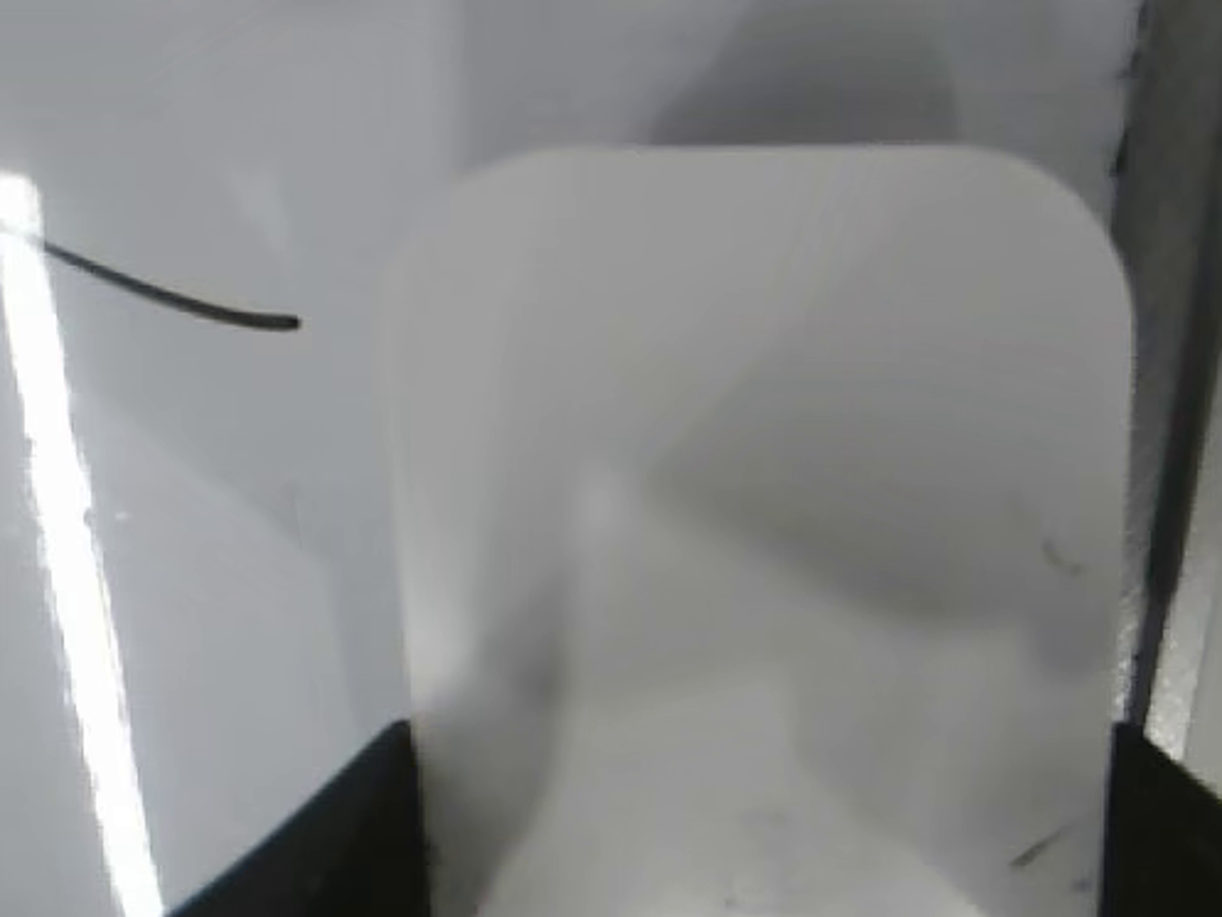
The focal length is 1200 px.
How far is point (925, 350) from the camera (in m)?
0.096
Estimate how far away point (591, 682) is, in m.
0.102
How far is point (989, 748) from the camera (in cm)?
10.3
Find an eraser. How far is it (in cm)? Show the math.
Pixel: (765, 544)
Edges: (409, 662), (1115, 662)
Span in the image = 1115 - 409 = 706 px
Actual span ≈ 6.0 cm
Depth = focal length * actual span / span in the image = 1200 * 6.0 / 706 = 10.2 cm
